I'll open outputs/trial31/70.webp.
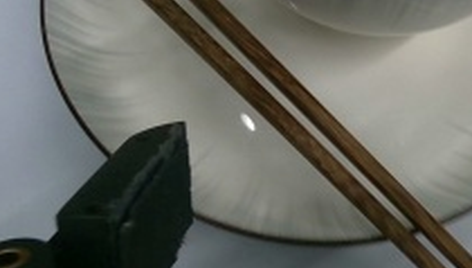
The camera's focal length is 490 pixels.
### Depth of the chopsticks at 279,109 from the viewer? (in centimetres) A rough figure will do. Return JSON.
{"result_cm": 17}

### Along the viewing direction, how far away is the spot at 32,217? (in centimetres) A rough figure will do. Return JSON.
{"result_cm": 17}

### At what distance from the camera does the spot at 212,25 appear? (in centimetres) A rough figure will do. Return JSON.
{"result_cm": 19}

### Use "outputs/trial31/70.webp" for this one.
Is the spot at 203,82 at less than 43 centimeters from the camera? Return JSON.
{"result": true}

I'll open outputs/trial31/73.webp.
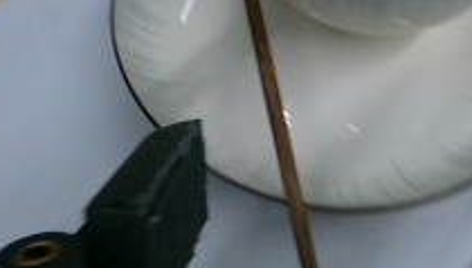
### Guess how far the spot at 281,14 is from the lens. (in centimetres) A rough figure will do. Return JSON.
{"result_cm": 22}

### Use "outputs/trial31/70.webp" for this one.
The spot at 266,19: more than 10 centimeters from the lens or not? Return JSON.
{"result": true}

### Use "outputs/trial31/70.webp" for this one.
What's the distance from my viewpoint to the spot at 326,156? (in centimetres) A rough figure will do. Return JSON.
{"result_cm": 16}

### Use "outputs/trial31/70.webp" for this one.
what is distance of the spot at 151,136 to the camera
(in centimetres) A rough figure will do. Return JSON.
{"result_cm": 9}

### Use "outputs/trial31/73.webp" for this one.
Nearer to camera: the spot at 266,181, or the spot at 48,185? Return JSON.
{"result": "spot at 266,181"}

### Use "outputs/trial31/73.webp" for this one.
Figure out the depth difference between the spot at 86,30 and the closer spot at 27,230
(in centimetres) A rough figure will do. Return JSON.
{"result_cm": 4}

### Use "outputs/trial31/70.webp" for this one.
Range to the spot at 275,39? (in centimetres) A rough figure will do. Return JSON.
{"result_cm": 19}

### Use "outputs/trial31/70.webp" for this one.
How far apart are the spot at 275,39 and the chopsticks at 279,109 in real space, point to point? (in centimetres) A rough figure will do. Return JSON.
{"result_cm": 3}

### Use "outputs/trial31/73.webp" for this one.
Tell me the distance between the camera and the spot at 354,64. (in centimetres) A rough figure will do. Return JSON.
{"result_cm": 21}

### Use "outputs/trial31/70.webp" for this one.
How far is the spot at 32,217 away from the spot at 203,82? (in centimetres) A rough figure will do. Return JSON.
{"result_cm": 7}

